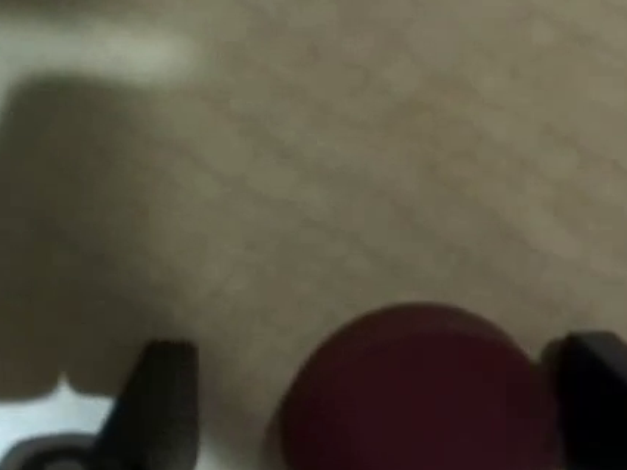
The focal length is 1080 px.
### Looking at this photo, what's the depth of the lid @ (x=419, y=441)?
157 mm.

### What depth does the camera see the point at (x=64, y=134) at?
152 mm.

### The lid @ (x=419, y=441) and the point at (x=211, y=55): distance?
63 mm.

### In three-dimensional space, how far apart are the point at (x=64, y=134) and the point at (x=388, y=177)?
47 mm.

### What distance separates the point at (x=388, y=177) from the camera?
161 mm.

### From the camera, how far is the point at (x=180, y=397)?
143 mm.

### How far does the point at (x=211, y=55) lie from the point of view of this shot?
153 mm.

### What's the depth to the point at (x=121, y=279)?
158 mm.

